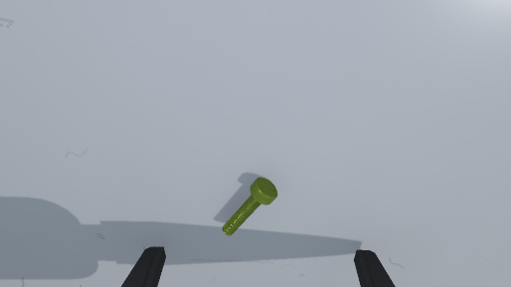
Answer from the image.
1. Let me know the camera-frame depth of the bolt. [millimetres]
Somewhere near 86 millimetres.
